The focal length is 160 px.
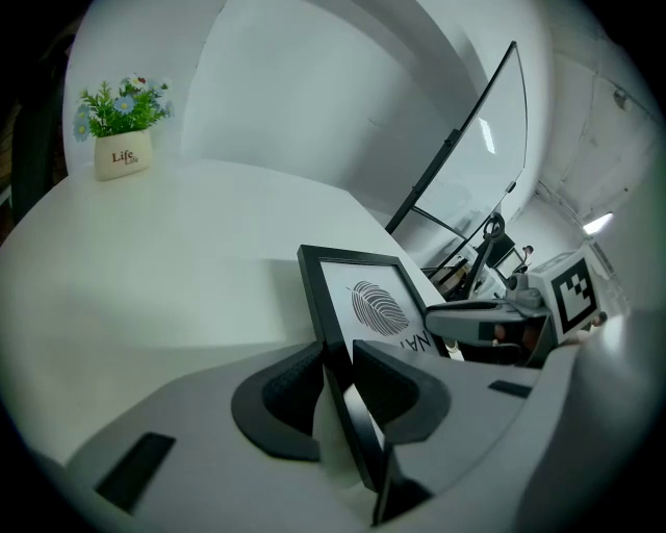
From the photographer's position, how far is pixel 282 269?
0.169m

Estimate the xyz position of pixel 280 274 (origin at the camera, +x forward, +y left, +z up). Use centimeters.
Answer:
(16.3, 5.9, -1.0)

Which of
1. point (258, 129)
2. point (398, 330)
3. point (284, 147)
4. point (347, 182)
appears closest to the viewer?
point (398, 330)

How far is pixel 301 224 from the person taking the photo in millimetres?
249

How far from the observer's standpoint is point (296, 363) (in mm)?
71

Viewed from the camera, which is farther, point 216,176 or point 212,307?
point 216,176

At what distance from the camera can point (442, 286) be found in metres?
2.210

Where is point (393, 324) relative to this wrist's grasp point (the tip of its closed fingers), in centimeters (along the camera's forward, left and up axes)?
(3.1, -4.8, -0.4)

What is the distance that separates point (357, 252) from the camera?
16.6 cm

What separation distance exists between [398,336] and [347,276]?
76 mm

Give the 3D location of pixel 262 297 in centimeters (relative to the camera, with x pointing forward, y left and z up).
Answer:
(13.6, 6.7, -3.0)

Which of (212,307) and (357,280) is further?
(357,280)

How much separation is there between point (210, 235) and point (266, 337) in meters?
0.133

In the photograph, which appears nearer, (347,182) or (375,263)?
(375,263)

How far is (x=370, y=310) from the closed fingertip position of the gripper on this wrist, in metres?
0.040

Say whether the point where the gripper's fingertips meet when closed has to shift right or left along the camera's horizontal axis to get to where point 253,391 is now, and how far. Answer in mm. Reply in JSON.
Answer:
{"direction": "left", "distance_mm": 39}

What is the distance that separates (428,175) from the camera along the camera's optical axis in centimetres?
45.9

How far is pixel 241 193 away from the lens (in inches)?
9.36

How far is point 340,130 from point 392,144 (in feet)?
0.926

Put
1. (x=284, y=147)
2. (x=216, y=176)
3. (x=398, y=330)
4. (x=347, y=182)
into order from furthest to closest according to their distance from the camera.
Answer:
1. (x=347, y=182)
2. (x=284, y=147)
3. (x=216, y=176)
4. (x=398, y=330)

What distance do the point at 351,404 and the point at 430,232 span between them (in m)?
1.687

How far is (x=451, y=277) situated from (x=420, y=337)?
9.060 feet

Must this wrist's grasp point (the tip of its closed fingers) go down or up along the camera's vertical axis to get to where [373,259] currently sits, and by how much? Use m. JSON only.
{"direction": "up", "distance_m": 0.059}

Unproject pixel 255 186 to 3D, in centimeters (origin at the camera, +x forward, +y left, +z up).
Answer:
(27.3, 15.9, 15.5)

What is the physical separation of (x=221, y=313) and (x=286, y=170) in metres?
0.609

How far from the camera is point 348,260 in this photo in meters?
0.155

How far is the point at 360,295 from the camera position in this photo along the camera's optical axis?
0.143 metres
